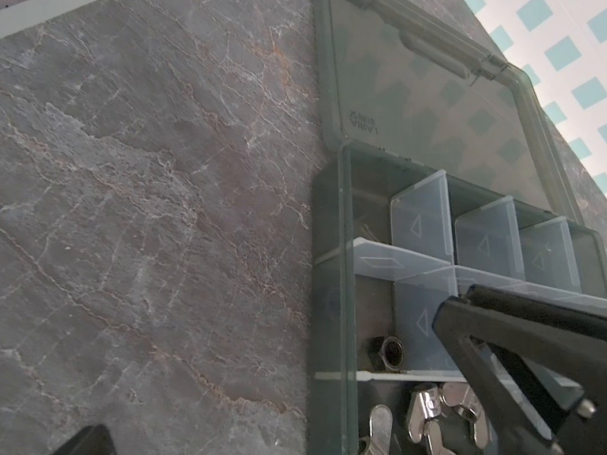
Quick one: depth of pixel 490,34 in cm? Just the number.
52.4
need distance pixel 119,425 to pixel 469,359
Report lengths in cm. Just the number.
16.6
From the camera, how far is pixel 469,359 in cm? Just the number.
17.5
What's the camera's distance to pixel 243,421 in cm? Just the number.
21.1
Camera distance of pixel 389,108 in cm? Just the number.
34.4
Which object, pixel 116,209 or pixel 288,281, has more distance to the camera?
pixel 288,281
